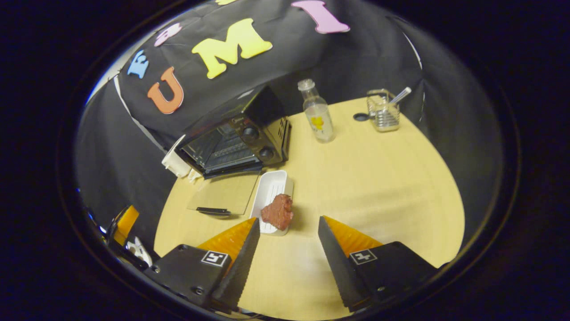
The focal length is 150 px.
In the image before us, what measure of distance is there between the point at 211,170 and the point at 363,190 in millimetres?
476

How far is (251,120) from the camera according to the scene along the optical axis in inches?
11.01

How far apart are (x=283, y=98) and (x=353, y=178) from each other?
19.07 inches

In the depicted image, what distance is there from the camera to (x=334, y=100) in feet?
1.809

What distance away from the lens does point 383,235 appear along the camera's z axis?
0.169 meters

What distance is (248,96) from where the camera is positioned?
34.8 cm

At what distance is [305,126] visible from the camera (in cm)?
49.2

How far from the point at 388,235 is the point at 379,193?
0.311 ft

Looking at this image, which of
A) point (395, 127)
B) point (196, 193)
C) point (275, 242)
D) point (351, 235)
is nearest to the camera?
point (351, 235)

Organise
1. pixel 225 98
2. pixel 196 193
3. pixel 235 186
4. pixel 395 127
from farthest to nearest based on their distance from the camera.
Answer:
1. pixel 225 98
2. pixel 196 193
3. pixel 235 186
4. pixel 395 127

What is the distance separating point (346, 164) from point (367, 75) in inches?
19.72

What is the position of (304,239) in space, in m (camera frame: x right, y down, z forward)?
(0.036, 0.161, 0.233)

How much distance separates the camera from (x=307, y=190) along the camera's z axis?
1.020 feet

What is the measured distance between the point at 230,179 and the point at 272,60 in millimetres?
546

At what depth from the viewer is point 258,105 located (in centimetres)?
31.9

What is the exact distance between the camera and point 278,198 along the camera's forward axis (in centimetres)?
22.8

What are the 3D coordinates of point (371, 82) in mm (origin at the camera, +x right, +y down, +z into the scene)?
(383, -413, 443)

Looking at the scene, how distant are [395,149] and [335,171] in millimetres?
167

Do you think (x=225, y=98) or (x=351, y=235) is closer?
(x=351, y=235)

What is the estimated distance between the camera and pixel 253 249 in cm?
10.3

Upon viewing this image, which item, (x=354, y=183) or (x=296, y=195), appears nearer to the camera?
(x=354, y=183)

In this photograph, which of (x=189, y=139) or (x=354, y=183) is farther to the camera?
(x=189, y=139)

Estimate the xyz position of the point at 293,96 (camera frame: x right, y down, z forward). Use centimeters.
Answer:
(3.4, -33.3, 55.3)
